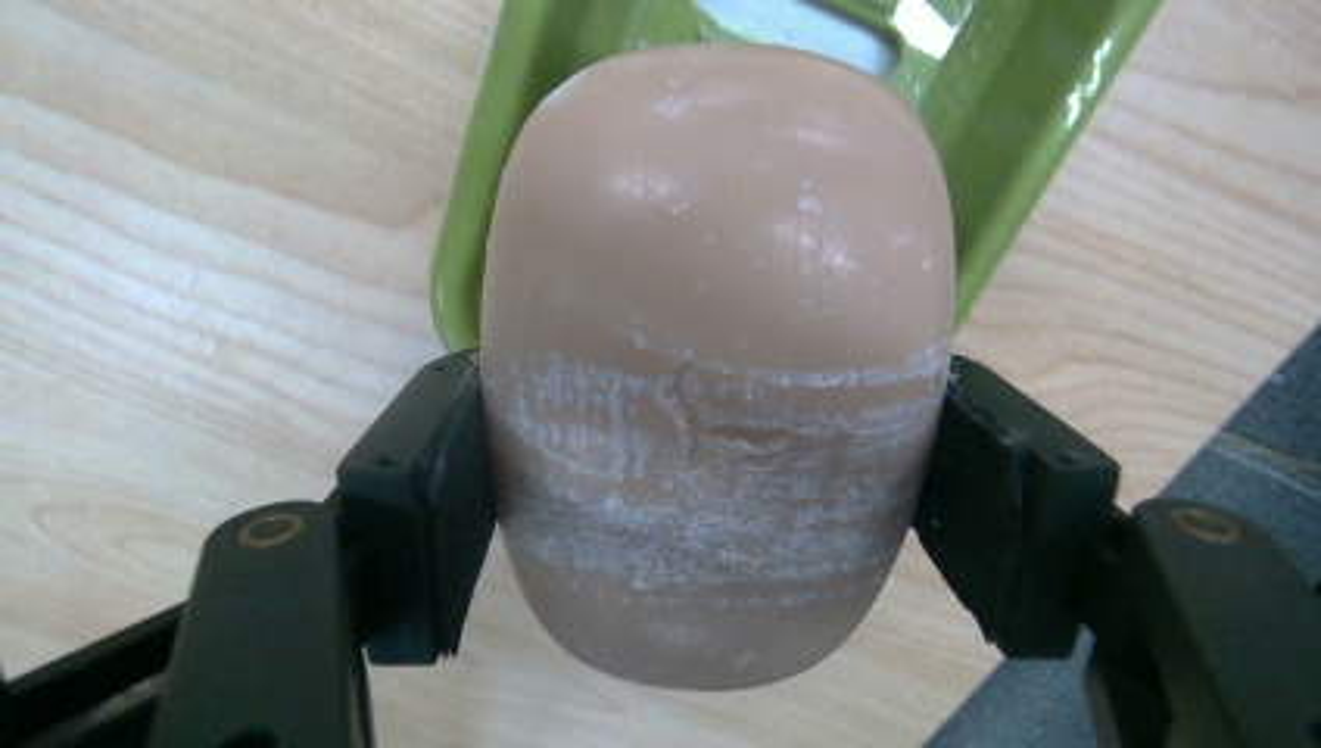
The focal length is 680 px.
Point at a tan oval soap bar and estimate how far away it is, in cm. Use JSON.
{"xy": [718, 303], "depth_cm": 6.7}
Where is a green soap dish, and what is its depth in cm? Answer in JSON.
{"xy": [1001, 67], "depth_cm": 12.4}
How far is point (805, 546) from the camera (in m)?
0.079
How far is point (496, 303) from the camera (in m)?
0.077
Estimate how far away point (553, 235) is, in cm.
6.9
